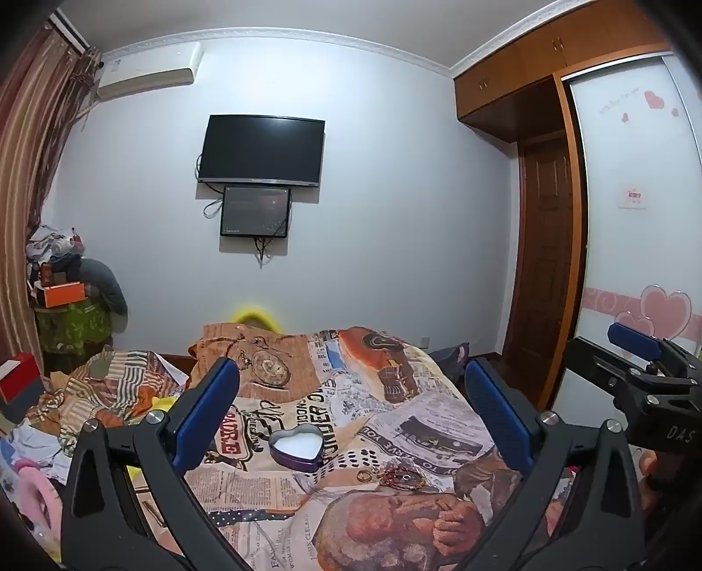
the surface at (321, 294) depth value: 1.68 metres.
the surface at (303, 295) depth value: 1.65 metres.
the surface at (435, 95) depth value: 1.70 metres.
